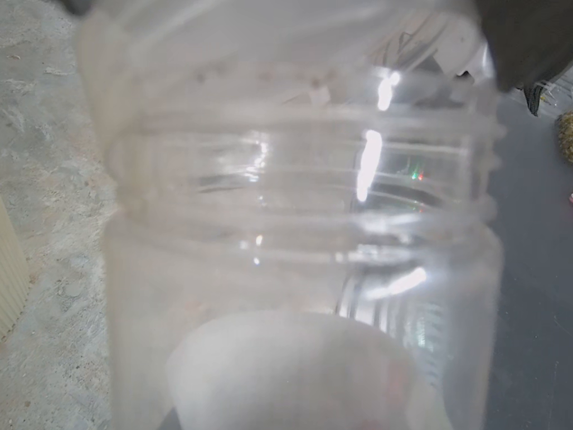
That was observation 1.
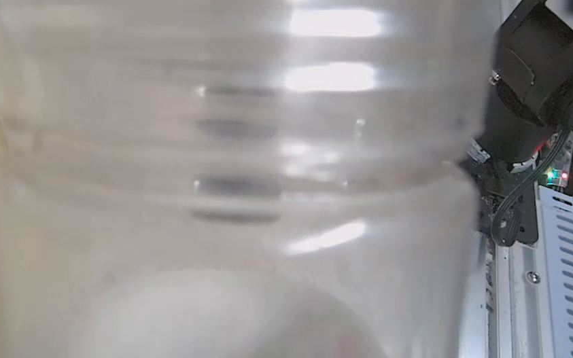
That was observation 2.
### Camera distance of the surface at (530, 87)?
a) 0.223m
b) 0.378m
b)

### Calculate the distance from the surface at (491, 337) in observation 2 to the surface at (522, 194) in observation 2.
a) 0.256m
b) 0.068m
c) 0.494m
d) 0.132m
d)

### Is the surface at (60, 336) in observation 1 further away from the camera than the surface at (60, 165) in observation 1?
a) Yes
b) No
b)

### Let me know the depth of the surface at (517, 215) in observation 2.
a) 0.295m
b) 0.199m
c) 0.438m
c)

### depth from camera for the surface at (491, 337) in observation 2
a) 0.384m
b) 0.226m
a)

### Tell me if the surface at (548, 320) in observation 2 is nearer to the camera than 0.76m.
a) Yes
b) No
a)

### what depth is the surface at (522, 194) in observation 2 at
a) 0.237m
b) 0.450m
b)

